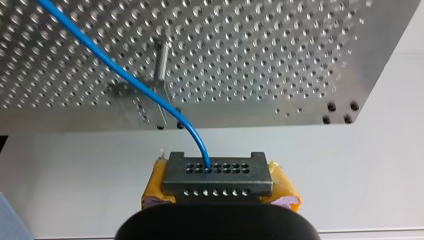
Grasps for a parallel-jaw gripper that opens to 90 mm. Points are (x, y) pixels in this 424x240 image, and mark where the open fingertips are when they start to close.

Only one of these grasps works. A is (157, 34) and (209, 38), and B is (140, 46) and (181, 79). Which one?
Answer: B

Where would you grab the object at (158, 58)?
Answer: [[144, 60], [176, 66]]

